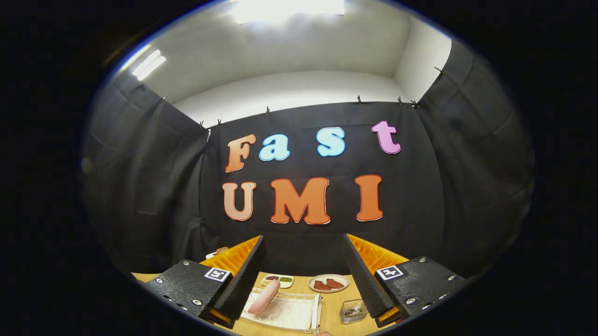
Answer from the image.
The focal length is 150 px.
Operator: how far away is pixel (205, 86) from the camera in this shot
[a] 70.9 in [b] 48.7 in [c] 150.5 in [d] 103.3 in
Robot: [a] 70.9 in
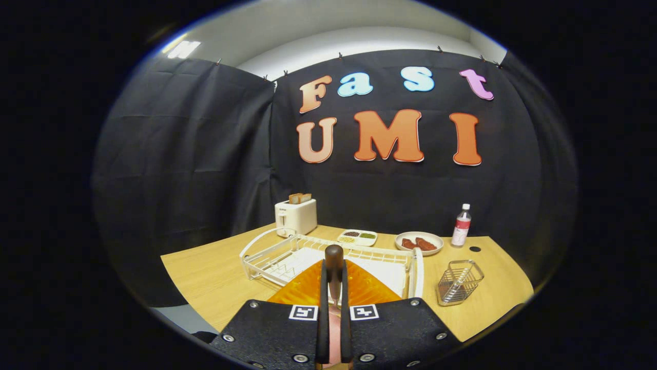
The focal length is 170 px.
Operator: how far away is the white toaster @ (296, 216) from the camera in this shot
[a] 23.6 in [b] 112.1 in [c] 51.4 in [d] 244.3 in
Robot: [a] 23.6 in
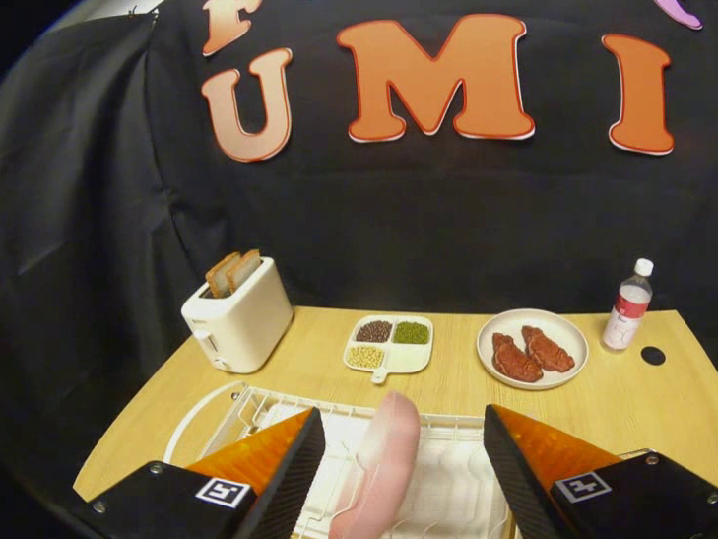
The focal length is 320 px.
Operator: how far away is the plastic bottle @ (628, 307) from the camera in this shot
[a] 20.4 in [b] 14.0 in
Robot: [b] 14.0 in
